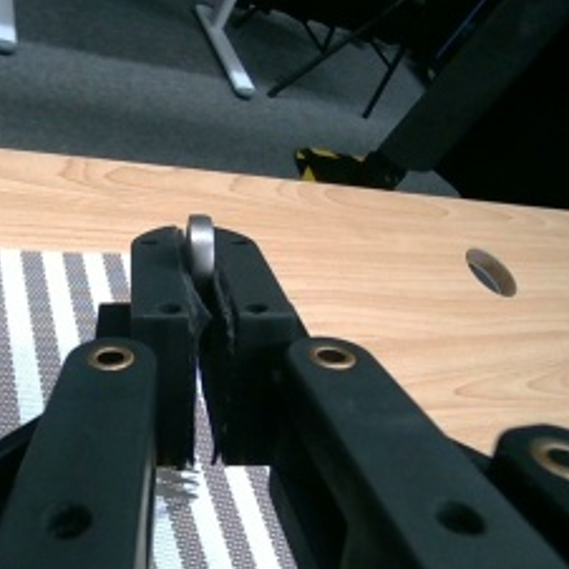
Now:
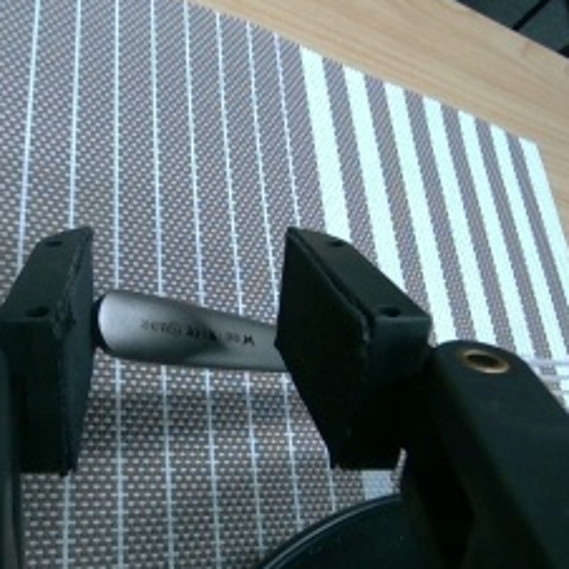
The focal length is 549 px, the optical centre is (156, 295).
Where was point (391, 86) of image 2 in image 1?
[89, 255]
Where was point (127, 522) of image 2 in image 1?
out of view
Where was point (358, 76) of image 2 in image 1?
[57, 256]
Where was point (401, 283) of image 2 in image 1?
hidden
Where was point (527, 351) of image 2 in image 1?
hidden
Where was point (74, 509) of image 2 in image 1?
out of view
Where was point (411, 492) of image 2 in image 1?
on the gripper
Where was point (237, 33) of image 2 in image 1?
out of view
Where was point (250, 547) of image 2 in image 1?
out of view
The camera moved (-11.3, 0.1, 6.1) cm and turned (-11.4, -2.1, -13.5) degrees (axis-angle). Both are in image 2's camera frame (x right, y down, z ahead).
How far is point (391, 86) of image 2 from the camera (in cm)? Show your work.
Match in image 1: (89, 255)
Lens distortion: small
Corrected for the turn = (89, 255) rotated by (11.4, 2.1, 13.5) degrees = (132, 130)
Parallax in x = 132 - 391 = -259 px
Pixels from centre = 132 - 156 = -24 px
Depth = (focal length * move right - pixels from centre * move ahead) / parallax = (549 * (-11.3) - (-24) * 6.1) / (-259) = (-6203.7 - (-146.4)) / (-259) = -6057.3 / (-259) = 23.4 cm
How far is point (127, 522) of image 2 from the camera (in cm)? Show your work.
Match in image 1: out of view, so can't triangulate
Estimated depth ≈ 12.6 cm
